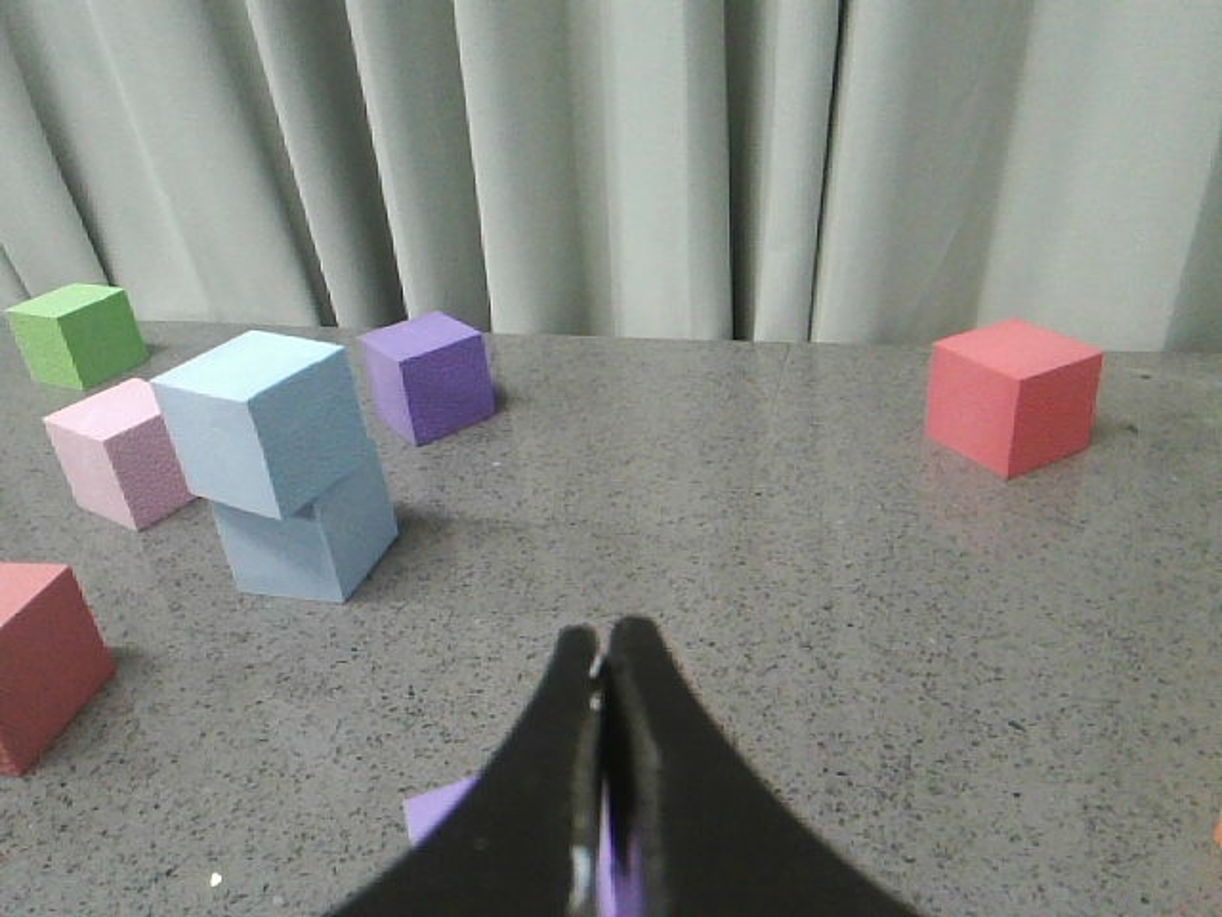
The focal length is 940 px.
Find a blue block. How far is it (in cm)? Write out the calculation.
Position in the image: (264, 425)
Endpoints: (177, 456), (353, 394)
Size in the image = √((353 − 177)² + (456 − 394)²) = 187 px
Actual size ≈ 8.3 cm
Distance = focal length × actual size ÷ size in the image = 940 × 8.3 ÷ 187 = 41.7 cm
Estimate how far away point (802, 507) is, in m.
0.501
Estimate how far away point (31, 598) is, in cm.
38.6
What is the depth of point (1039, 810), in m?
0.327
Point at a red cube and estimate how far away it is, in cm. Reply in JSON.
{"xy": [1012, 383], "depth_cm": 48.5}
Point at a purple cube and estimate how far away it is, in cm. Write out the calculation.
Position in the image: (426, 363)
Endpoints: (371, 395), (488, 360)
Size in the image = √((488 − 371)² + (395 − 360)²) = 122 px
Actual size ≈ 8.2 cm
Distance = focal length × actual size ÷ size in the image = 940 × 8.2 ÷ 122 = 63.2 cm
